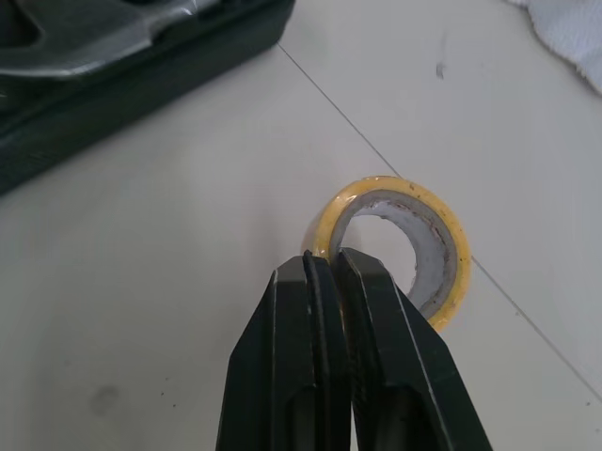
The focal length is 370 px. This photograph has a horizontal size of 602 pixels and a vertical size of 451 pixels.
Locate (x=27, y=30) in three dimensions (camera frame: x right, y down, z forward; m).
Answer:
(-0.096, -0.069, 0.129)

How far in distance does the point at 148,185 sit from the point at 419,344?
12.4 centimetres

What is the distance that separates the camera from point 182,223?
0.15 m

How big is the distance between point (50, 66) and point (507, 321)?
0.714ft

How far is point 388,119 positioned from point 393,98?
0.051 feet

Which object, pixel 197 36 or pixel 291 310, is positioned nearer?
pixel 291 310

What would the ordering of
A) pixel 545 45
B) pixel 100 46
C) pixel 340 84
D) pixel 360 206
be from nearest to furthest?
pixel 360 206, pixel 100 46, pixel 340 84, pixel 545 45

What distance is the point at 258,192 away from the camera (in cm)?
16.0

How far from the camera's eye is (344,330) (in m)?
0.07

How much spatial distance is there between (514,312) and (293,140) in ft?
0.44

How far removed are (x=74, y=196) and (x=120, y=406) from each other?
0.08m

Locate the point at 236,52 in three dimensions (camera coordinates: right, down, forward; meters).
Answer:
(-0.027, -0.074, 0.156)

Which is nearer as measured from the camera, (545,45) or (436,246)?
(436,246)

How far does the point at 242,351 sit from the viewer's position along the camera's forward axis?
6.4cm

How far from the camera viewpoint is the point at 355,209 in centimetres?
10.2

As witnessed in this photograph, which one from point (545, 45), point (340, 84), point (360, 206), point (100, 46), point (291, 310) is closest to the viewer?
point (291, 310)

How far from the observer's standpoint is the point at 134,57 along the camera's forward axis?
13.5 cm

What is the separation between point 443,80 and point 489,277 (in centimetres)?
11.8

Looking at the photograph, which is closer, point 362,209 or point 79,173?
point 362,209

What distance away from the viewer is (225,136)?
0.541ft

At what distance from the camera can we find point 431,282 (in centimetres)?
10.7

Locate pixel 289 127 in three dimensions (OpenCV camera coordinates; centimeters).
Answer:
(-0.5, -4.7, 17.6)

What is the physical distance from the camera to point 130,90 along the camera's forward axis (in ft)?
0.44
